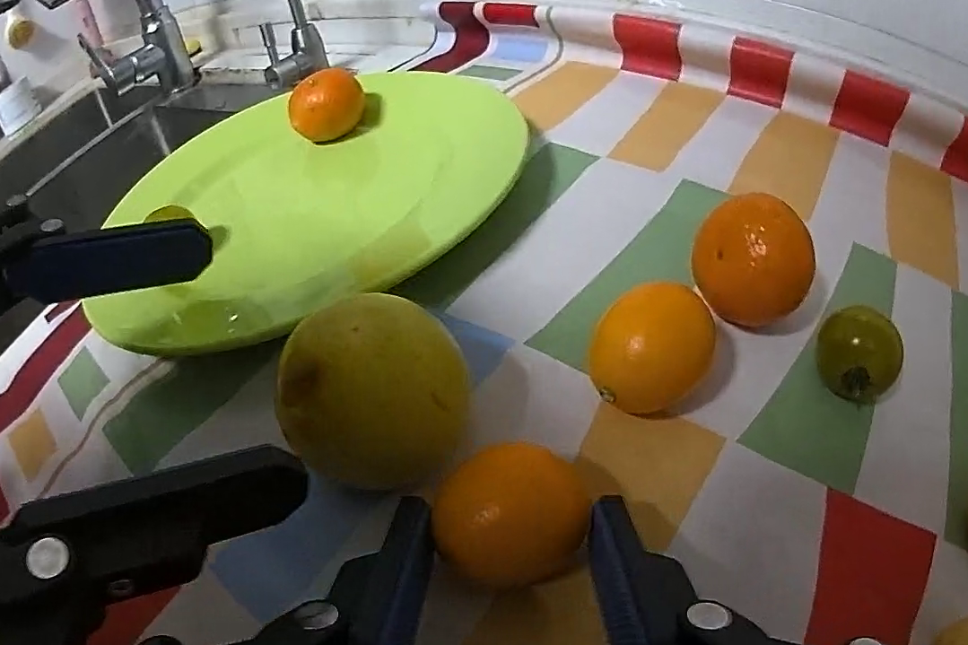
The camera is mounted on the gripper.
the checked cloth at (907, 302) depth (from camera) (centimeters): 17
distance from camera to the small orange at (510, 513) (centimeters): 11
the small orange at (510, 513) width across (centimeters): 3
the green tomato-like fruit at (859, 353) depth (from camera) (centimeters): 13
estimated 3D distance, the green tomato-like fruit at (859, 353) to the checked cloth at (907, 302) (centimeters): 7
